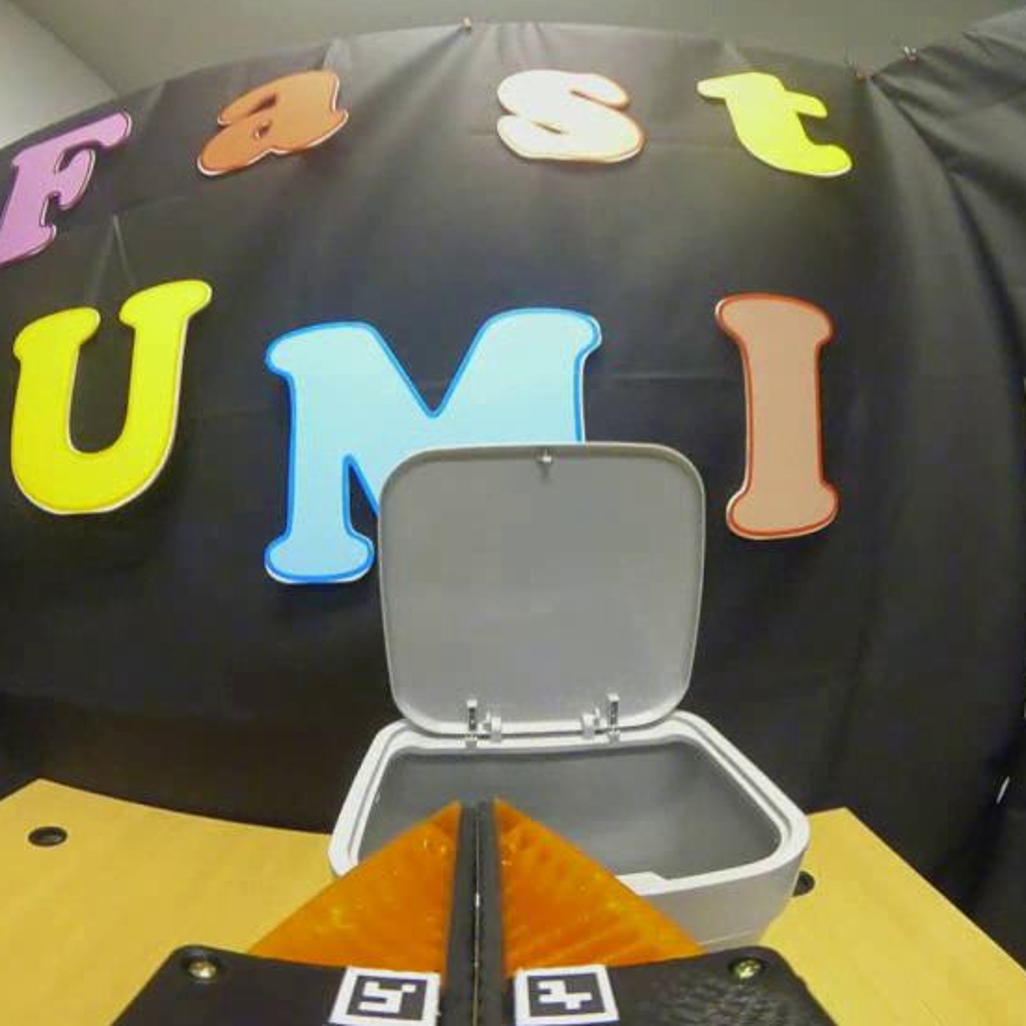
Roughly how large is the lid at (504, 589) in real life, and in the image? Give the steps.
Real size ≈ 19.5 cm
Opposite edges: (380, 589), (701, 589)
Size in the image = 701 − 380 = 321 px
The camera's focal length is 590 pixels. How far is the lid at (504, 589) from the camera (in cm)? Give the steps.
Distance from the camera = focal length × real size / size in the image = 590 × 19.5 / 321 = 35.8 cm
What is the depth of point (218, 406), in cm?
58.1
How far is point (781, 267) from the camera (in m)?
0.549
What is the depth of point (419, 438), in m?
0.565
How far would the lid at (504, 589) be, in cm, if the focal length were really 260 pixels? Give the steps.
Distance from the camera = focal length × real size / size in the image = 260 × 19.5 / 321 = 15.8 cm
